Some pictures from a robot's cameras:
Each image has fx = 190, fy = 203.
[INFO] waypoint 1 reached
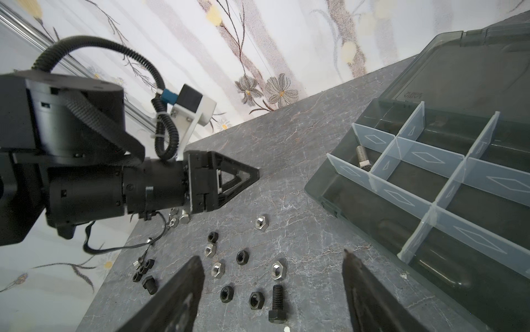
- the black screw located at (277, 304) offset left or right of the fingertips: 0.010 m right
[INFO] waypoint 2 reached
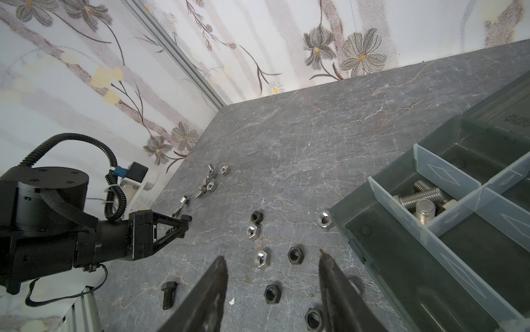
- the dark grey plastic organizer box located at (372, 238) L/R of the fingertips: right
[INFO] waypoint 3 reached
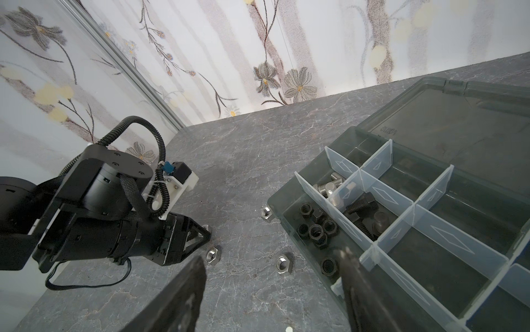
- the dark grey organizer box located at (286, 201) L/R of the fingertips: right
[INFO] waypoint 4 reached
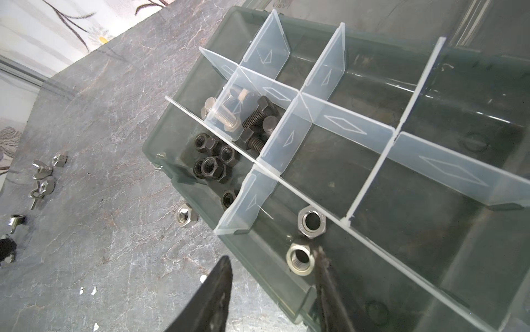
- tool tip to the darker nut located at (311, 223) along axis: 0.065 m
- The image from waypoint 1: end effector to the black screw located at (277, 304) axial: 0.086 m
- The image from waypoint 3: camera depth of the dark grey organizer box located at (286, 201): 0.322 m
